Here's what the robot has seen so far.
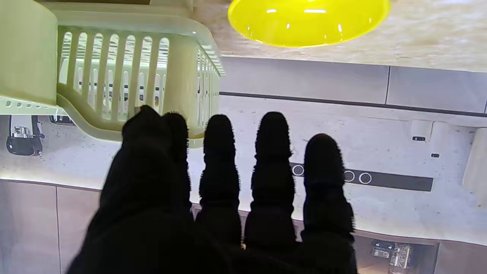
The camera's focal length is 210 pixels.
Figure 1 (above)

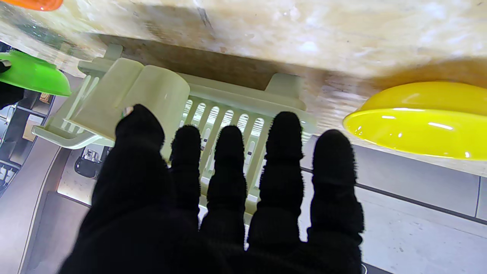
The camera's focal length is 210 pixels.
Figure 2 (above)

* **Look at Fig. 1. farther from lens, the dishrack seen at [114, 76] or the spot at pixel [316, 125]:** the spot at pixel [316, 125]
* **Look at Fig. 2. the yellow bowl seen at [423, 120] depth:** 227 mm
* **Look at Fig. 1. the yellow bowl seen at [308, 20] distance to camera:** 234 mm
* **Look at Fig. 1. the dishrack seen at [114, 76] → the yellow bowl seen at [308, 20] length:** 232 mm
